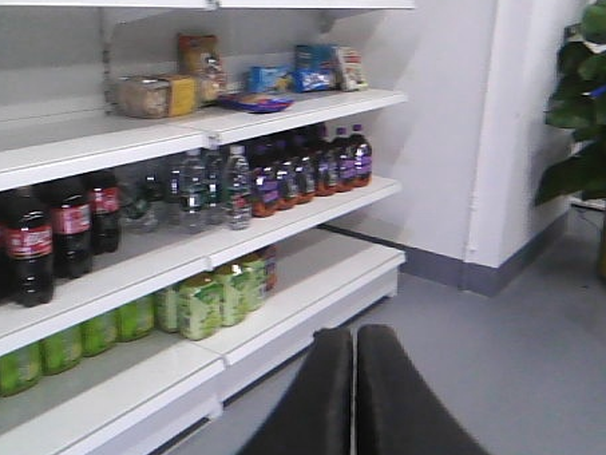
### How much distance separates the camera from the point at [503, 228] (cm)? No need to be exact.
About 224cm.

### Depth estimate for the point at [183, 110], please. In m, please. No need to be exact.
Estimated at 1.68m.

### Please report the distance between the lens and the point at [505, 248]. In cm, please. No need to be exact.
Its depth is about 230cm.

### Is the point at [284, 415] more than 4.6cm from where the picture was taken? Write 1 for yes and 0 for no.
1

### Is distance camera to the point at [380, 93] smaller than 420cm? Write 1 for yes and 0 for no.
1

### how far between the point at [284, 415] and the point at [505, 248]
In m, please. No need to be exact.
approx 2.33m

